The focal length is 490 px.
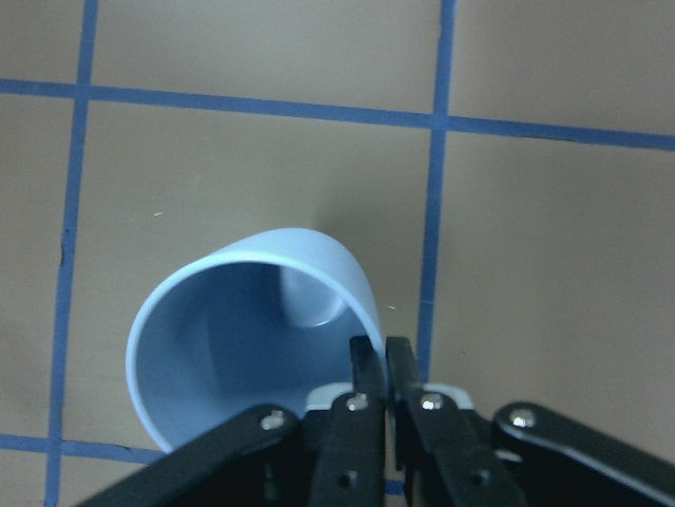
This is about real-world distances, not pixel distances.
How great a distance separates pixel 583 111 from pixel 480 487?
30.2 centimetres

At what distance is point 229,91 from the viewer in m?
0.328

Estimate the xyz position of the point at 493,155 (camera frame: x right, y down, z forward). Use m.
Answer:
(0.095, -0.062, 0.320)

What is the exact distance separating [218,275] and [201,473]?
11.7 cm

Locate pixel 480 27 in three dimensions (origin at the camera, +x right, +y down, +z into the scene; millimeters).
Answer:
(88, -146, 321)

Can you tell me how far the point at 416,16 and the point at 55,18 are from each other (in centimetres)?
24.3

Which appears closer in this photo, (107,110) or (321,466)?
(321,466)

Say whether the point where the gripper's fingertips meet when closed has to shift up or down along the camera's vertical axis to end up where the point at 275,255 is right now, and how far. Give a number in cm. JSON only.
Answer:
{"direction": "up", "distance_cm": 3.8}

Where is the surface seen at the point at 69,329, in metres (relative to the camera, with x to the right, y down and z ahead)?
(-0.187, 0.052, 0.331)

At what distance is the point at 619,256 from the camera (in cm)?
31.7

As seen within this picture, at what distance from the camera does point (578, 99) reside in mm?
319

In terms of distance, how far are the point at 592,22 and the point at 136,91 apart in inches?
11.93

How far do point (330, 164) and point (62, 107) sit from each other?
186 mm

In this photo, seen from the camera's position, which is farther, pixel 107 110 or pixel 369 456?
pixel 107 110

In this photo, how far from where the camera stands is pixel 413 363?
0.145 metres

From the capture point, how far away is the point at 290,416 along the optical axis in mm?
109

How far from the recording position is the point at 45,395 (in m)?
0.332

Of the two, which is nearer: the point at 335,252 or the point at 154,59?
the point at 335,252

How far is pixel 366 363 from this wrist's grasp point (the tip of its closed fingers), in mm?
19

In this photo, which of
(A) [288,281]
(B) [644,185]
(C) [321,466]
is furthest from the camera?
(B) [644,185]

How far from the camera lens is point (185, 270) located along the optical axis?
141 millimetres

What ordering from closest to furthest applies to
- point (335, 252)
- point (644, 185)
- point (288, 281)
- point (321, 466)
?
point (321, 466) < point (335, 252) < point (288, 281) < point (644, 185)

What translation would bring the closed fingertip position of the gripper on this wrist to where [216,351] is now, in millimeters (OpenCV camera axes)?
(-62, 1, 35)

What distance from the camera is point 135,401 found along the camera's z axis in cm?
14.5

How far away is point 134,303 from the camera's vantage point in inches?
12.99

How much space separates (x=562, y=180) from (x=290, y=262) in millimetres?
241

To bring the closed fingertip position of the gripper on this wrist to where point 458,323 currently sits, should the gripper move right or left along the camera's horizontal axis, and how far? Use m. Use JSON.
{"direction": "right", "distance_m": 0.061}
